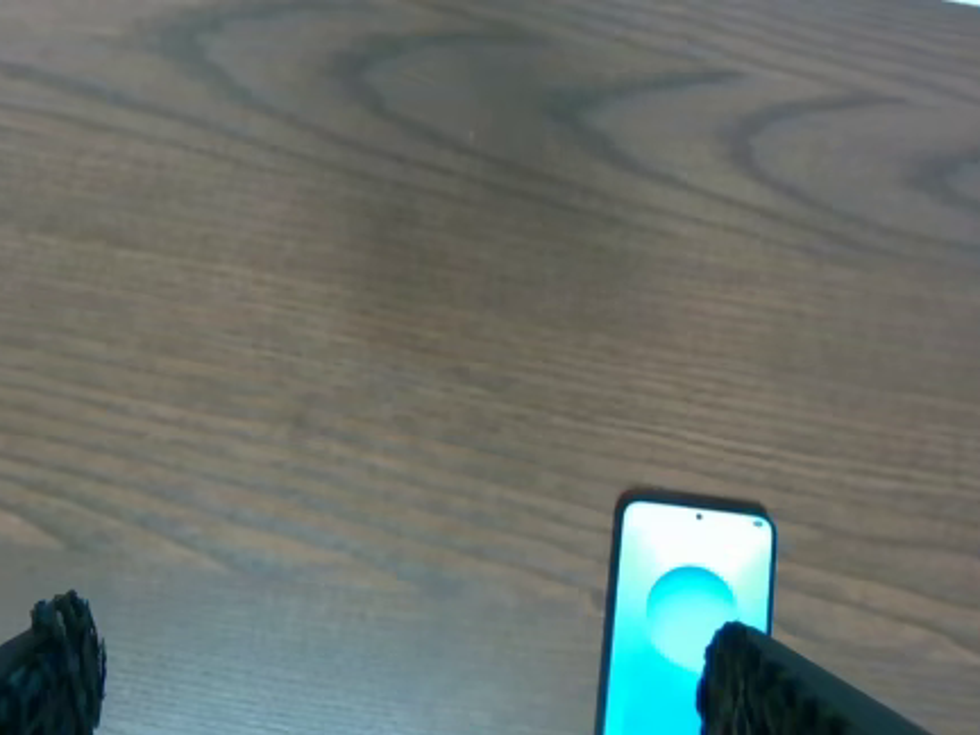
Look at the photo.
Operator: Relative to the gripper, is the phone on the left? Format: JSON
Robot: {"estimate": false}
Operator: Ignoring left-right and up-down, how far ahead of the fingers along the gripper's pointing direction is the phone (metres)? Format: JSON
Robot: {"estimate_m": 0.206}
